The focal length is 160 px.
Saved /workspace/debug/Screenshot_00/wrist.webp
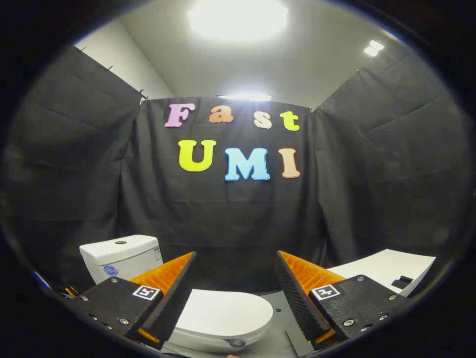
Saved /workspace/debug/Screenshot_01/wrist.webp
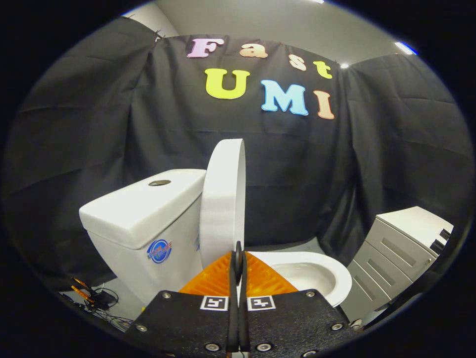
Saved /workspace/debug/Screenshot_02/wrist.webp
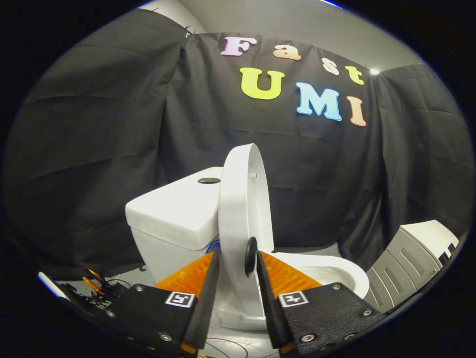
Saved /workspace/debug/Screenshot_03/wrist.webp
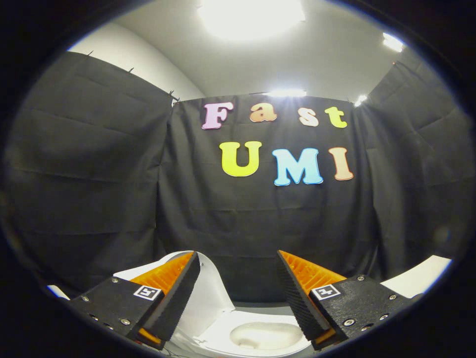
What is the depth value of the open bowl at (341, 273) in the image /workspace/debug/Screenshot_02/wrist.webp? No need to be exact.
38 cm

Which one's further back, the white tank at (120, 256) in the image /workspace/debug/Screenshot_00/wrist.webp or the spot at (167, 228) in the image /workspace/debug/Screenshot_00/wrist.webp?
the spot at (167, 228) in the image /workspace/debug/Screenshot_00/wrist.webp

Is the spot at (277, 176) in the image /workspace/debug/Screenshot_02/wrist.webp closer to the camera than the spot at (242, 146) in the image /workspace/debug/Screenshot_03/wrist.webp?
yes

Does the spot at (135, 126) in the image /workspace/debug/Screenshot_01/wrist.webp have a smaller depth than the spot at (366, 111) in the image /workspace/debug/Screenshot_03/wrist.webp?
yes

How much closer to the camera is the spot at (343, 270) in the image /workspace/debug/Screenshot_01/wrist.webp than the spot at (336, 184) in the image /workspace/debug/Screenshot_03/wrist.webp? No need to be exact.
66 cm

